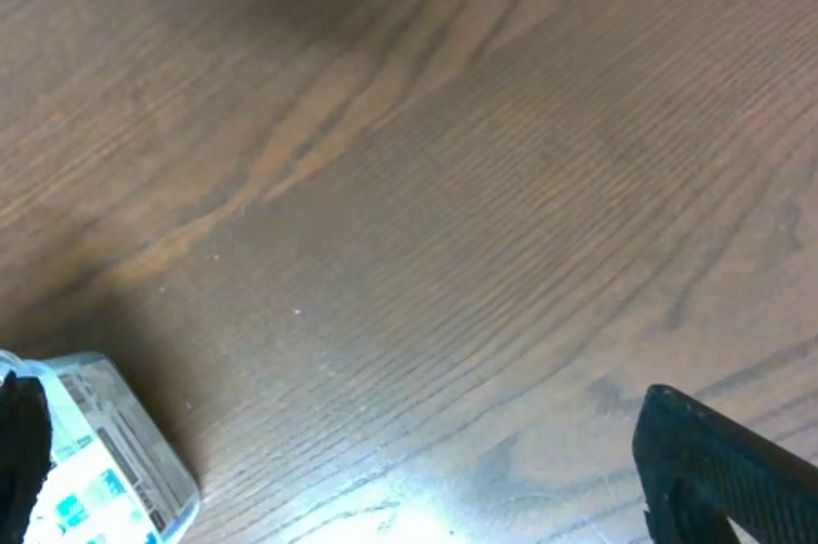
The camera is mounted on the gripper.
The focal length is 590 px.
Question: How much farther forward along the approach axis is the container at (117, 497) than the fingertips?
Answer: 4.8 in.

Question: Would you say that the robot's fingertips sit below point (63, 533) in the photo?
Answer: No.

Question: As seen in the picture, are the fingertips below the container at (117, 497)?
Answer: No.

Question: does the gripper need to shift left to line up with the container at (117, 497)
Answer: Yes.

